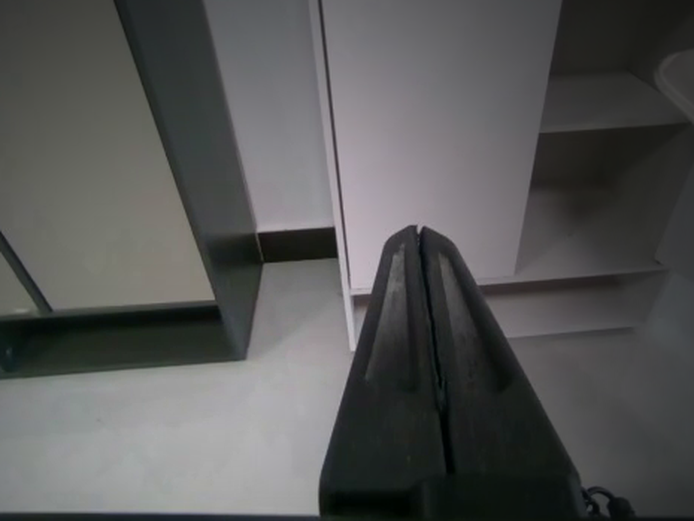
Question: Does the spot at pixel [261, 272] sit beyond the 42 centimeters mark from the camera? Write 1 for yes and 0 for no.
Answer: 1

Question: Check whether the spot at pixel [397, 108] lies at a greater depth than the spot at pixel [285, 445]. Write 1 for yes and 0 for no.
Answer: 0

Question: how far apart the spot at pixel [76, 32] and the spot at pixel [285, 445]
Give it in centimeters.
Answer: 52.1

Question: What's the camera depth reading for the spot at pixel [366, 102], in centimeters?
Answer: 50.9

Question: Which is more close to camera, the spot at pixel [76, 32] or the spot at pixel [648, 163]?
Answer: spot at pixel [76, 32]

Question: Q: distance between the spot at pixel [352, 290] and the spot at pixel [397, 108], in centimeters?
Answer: 26.0

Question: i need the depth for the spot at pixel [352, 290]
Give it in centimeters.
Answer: 67.1

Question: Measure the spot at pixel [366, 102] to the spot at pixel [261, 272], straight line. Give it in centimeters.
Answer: 47.1

